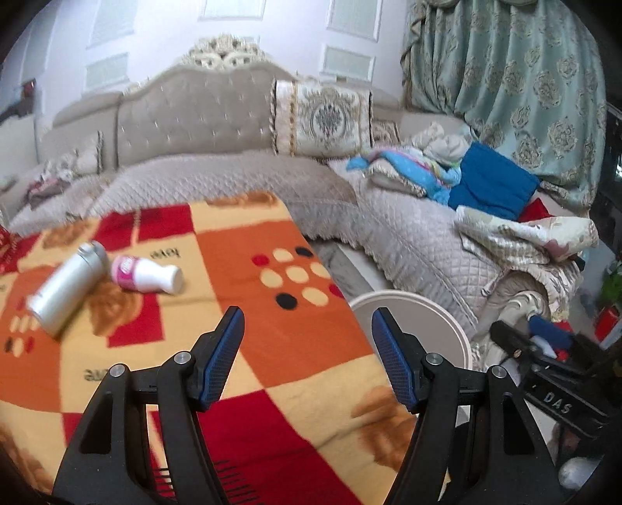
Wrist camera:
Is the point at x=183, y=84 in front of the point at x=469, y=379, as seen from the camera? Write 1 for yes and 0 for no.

0

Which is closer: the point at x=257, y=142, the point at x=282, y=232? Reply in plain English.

It looks like the point at x=282, y=232 is nearer.

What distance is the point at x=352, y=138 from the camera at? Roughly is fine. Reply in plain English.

Approximately 143 cm.

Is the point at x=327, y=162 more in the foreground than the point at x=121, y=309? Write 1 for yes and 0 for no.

0

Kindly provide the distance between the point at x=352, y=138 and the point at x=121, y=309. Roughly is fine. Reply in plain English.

Roughly 155 cm in a straight line.

